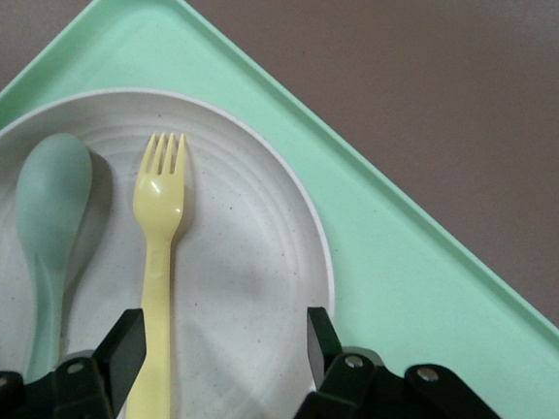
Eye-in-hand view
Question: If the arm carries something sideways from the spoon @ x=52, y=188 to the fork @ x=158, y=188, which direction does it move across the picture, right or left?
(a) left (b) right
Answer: b

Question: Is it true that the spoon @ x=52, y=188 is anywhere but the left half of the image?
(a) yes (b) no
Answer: b

